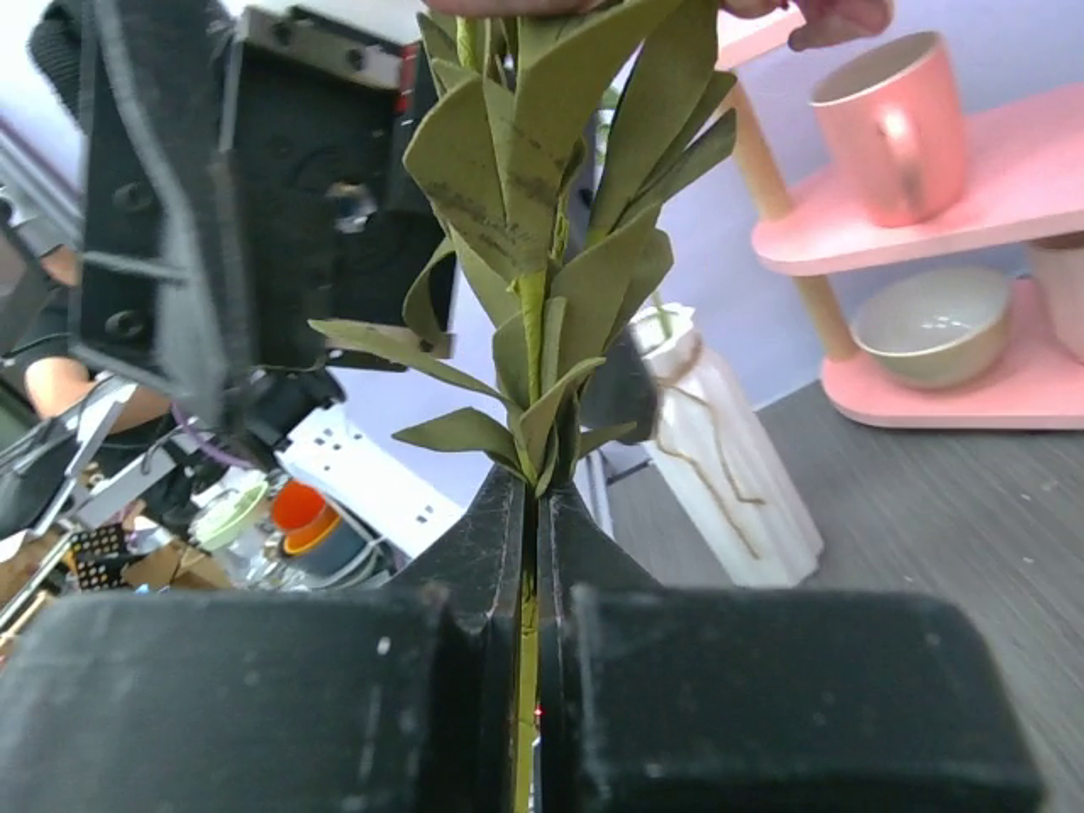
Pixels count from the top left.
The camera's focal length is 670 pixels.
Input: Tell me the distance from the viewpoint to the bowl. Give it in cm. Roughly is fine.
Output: 56 centimeters
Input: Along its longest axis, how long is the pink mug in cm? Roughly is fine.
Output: 12 centimeters
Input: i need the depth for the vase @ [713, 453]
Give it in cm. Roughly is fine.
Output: 45 centimeters
